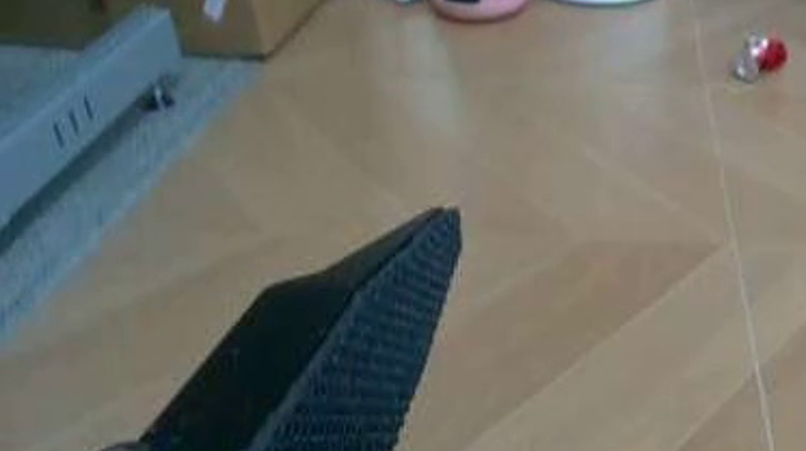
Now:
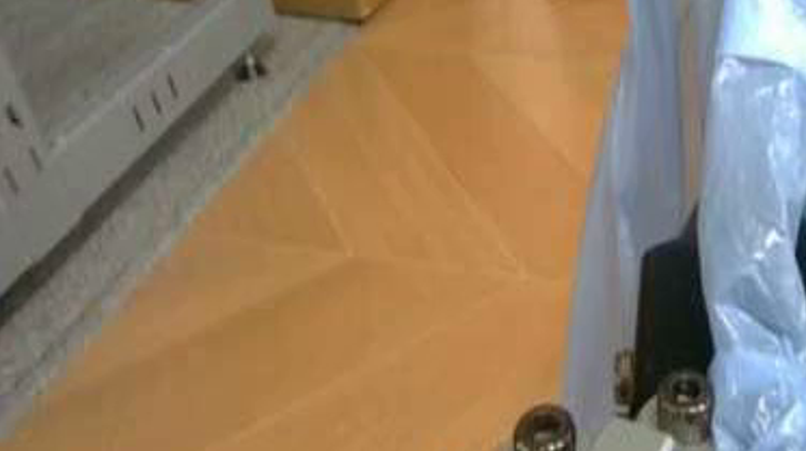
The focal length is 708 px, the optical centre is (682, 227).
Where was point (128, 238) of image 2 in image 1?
[53, 239]
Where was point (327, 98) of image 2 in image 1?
[236, 119]
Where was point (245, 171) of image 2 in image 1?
[162, 180]
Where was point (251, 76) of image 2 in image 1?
[159, 106]
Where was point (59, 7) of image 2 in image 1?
out of view
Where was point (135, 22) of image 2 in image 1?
[32, 69]
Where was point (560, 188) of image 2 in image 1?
[457, 172]
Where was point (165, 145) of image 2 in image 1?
[79, 166]
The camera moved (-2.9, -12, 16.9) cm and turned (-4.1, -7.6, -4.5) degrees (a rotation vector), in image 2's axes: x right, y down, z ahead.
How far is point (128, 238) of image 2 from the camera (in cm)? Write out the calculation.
Match in image 1: (53, 239)
Lens distortion: small
Without the rotation = (53, 239) rotated by (4.1, 7.6, 4.5) degrees = (205, 148)
Shift in y = 148 - 238 = -90 px
Pixels from centre = 148 - 227 = -79 px
Depth = (focal length * move down - pixels from centre * move ahead) / shift = (708 * (-12) - (-79) * 16.9) / (-90) = (-8496 - (-1335.1)) / (-90) = -7160.9 / (-90) = 79.6 cm
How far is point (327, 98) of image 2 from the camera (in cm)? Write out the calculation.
Match in image 1: (236, 119)
Lens distortion: small, but non-square pixels can throw off triangulation
Depth: about 100.7 cm
